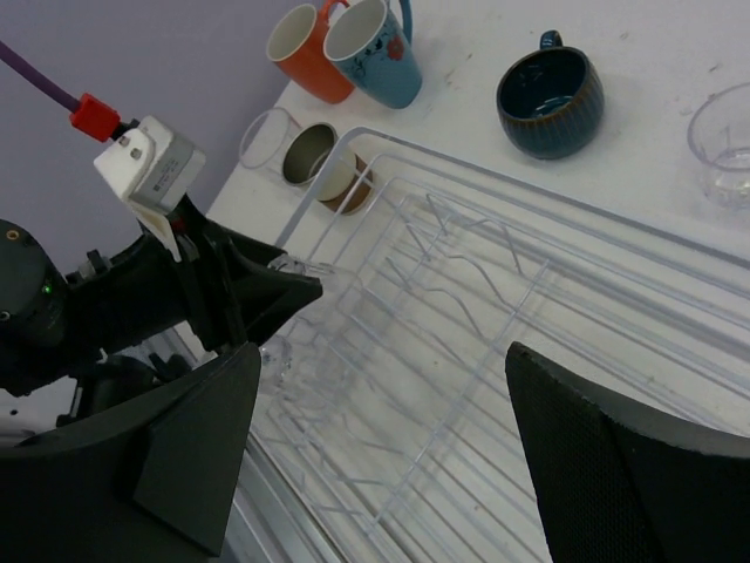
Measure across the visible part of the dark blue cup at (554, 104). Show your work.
Actual size ≈ 9.5 cm
Endpoints: (513, 64), (591, 140)
Apparent size = √((591 − 513)² + (140 − 64)²) = 109 px
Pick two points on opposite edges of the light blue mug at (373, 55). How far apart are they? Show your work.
Actual size ≈ 8.8 cm
Endpoints: (332, 62), (411, 49)
Apparent size = √((411 − 332)² + (62 − 49)²) = 80 px
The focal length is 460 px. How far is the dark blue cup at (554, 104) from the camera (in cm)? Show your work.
Distance = focal length × actual size ÷ apparent size = 460 × 9.5 ÷ 109 = 40.1 cm
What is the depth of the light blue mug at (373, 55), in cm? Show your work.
Distance = focal length × actual size ÷ apparent size = 460 × 8.8 ÷ 80 = 50.6 cm
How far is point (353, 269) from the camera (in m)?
0.510
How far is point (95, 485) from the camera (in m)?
0.066
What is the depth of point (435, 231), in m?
0.465
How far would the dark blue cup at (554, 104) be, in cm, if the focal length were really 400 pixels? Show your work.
Distance = focal length × actual size ÷ apparent size = 400 × 9.5 ÷ 109 = 34.9 cm
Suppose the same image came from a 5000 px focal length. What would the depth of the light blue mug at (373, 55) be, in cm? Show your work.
Distance = focal length × actual size ÷ apparent size = 5000 × 8.8 ÷ 80 = 550.0 cm
